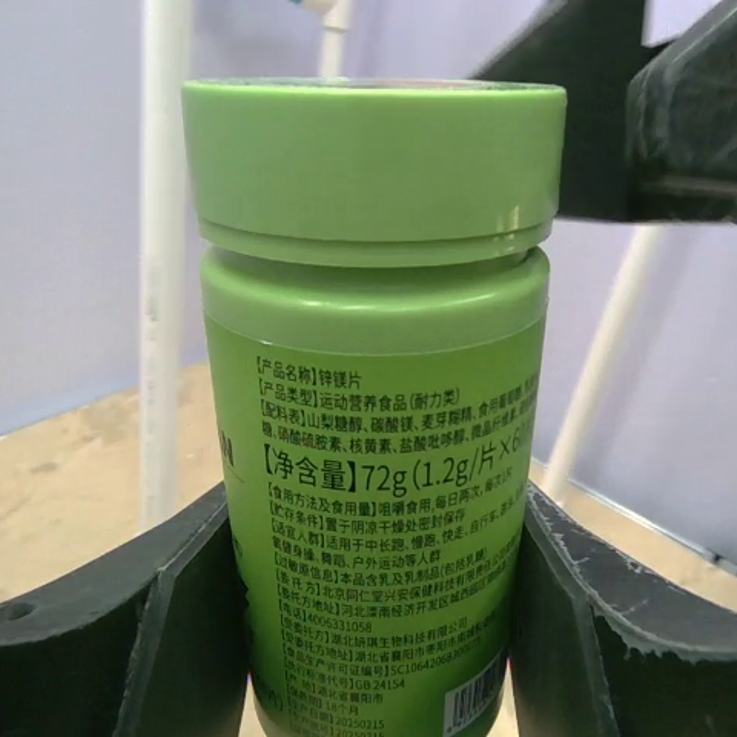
In the real world, how wide is the green cap at (x=343, y=160)? Reply in plain English. -> About 0.016m, judging by the image.
How long is the green cap at (x=343, y=160) in actual size? Reply in plain English. -> It comes to about 0.043m.
Let me know the depth of the green pill bottle at (x=373, y=185). Reply in plain English. -> Close to 0.067m.
